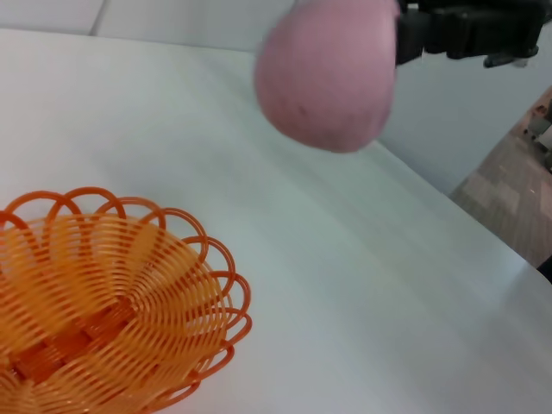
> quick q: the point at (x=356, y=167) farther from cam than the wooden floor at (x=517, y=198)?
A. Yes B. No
B
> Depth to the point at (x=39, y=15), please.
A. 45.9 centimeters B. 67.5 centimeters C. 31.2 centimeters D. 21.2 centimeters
A
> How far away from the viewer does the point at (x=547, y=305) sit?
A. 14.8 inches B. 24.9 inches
B
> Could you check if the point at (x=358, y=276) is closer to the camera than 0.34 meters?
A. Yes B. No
B
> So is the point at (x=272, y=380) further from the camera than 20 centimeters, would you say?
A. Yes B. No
A
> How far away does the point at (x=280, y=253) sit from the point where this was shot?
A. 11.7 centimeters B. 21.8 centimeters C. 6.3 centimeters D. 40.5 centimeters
D
